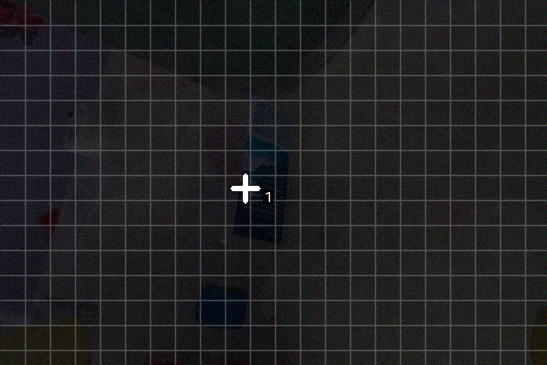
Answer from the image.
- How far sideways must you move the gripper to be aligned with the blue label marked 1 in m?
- About 0.035 m left.
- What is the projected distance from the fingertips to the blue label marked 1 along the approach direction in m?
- Still 0.166 m.
